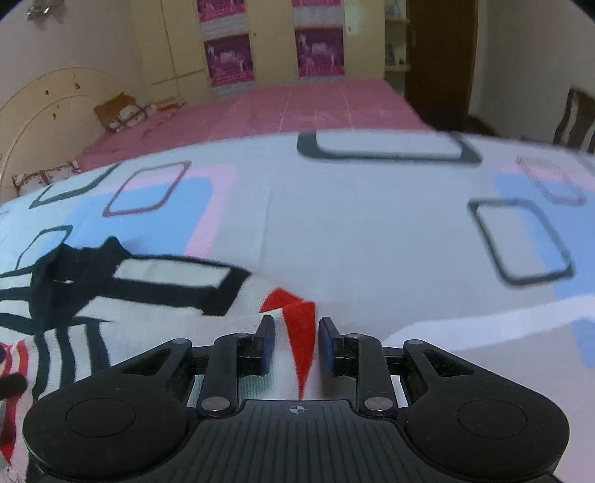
I need to know if pixel 449,168 is closer than 20 centimetres to the camera.
no
Check: the bed at 372,230 nearer than 43 centimetres to camera?
yes
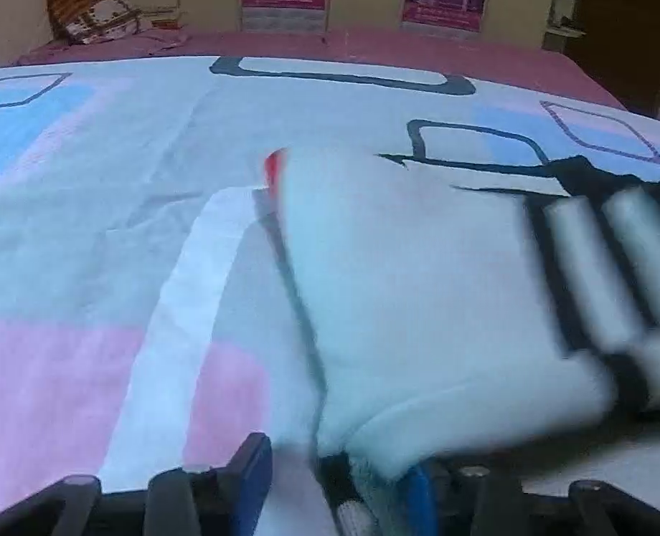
I need to know if the pink sheet at 351,46 is closer than 100 centimetres to the camera.
no
Check: pixel 264,186 nearer than 63 centimetres to camera?
yes
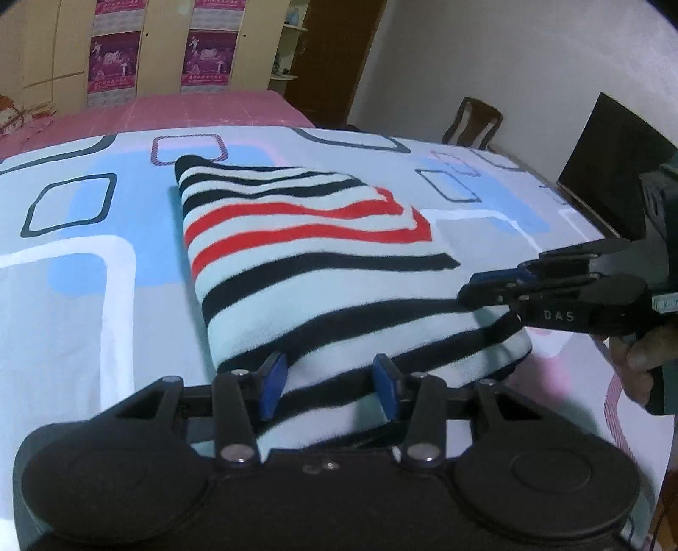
I need to know if the folded striped garment at 312,263 is closer than 8 centimetres to the camera.
no
Check: the patterned bed sheet at 84,263 nearer than 10 centimetres to camera?
no
